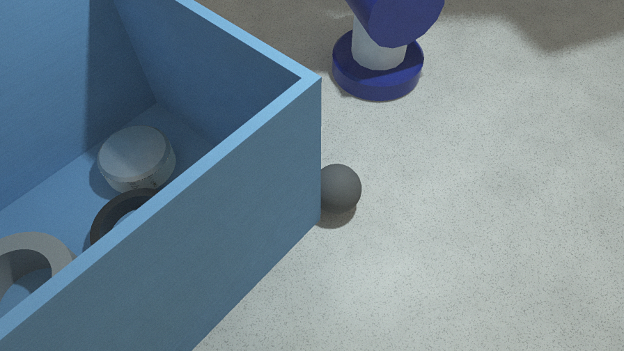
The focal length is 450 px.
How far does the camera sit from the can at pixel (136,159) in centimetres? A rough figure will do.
Somewhere near 52 centimetres.
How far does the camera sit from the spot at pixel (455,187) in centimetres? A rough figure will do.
Somewhere near 54 centimetres.
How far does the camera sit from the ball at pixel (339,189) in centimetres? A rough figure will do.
Somewhere near 48 centimetres.
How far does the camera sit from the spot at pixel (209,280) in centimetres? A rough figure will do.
Somewhere near 38 centimetres.
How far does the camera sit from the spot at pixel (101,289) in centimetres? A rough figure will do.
Somewhere near 27 centimetres.
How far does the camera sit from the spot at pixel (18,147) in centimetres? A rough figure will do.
Somewhere near 50 centimetres.
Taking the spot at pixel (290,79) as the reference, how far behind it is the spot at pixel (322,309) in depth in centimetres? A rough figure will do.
The spot at pixel (322,309) sits 11 centimetres further back.
